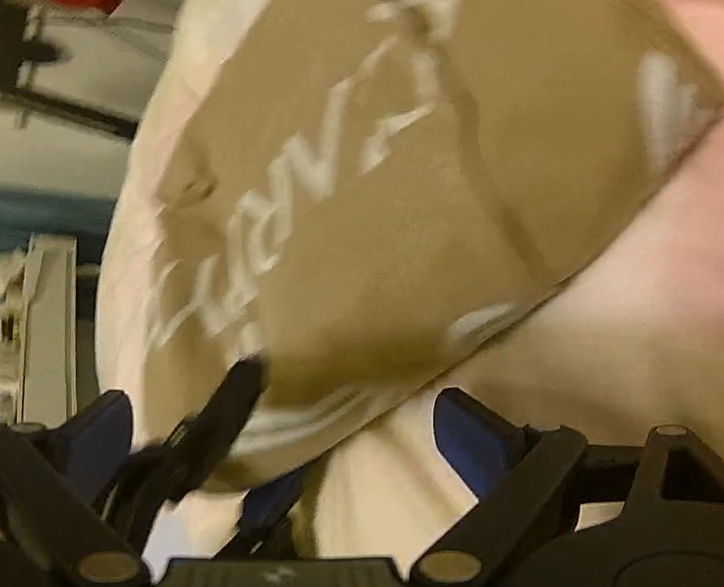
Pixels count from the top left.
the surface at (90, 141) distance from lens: 166 centimeters
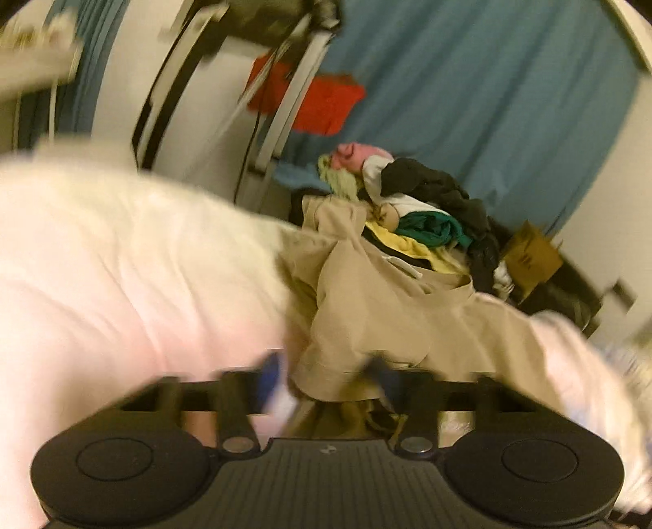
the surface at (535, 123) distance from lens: 108 centimeters
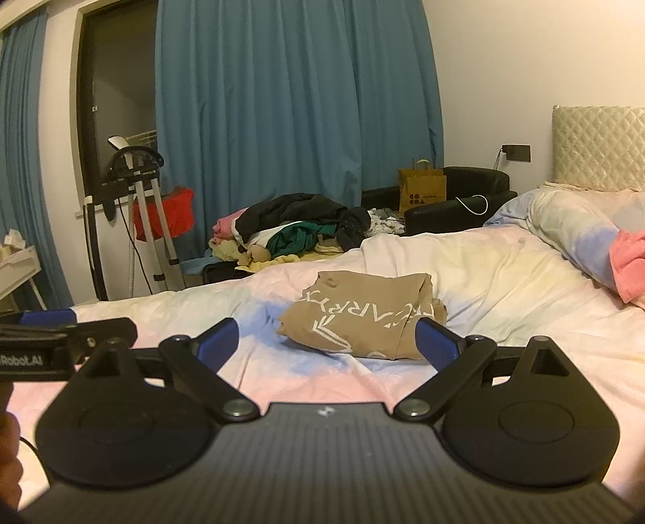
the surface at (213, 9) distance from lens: 123 centimeters
